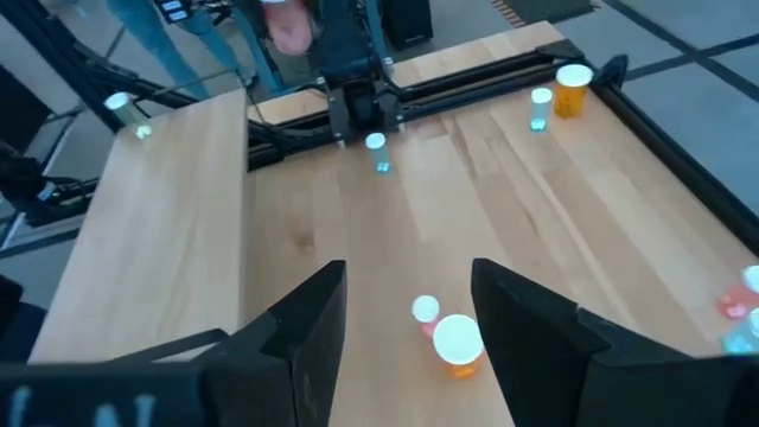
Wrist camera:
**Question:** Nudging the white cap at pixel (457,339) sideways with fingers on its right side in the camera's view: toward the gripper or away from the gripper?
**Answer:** toward the gripper

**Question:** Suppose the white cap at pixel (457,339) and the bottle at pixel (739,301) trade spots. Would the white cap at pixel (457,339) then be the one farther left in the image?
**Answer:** no

